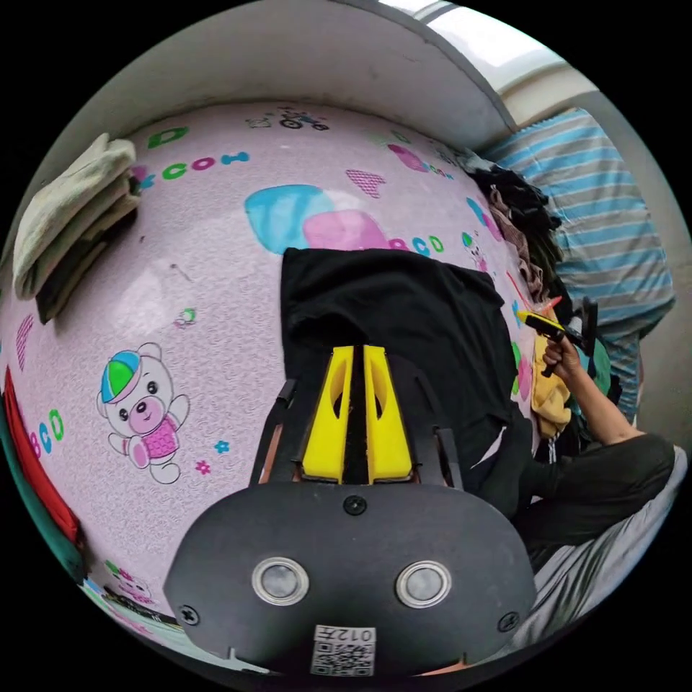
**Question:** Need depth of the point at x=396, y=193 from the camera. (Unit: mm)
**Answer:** 322 millimeters.

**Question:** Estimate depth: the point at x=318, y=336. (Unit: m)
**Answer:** 0.213 meters.

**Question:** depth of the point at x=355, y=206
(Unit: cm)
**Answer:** 26.6 centimeters.

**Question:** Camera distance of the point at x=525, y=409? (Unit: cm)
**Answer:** 37.6 centimeters.

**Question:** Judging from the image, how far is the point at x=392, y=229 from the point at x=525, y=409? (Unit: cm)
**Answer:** 51.0 centimeters.

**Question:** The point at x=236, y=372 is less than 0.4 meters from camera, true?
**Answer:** Yes.

